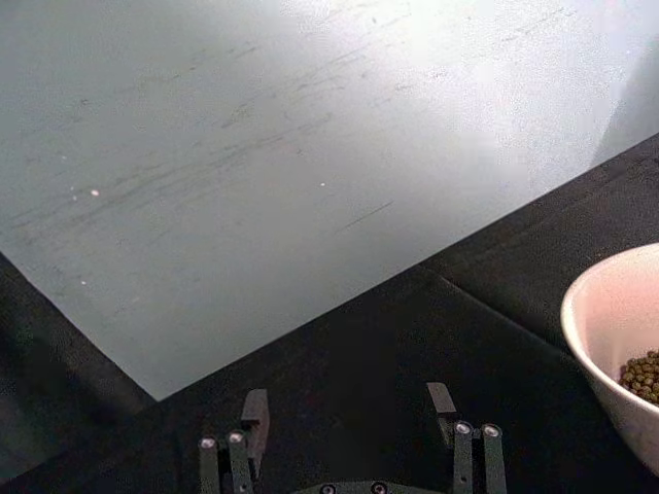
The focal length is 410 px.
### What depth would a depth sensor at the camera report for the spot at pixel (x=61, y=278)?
Around 61.0 cm.

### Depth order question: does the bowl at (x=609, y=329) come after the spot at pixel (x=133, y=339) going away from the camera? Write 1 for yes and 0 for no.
0

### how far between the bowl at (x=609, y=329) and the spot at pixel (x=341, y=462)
Roughly 19.0 cm in a straight line.

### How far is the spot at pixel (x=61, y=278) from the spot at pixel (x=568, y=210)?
It's about 69.3 cm.

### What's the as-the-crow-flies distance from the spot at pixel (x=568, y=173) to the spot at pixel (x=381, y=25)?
Around 53.6 cm, point to point.

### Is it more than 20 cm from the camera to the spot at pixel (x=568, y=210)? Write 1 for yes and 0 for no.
1

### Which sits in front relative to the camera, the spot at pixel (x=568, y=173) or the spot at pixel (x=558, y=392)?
The spot at pixel (x=558, y=392), by the look of it.

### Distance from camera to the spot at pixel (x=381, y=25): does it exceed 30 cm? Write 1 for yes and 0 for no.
1

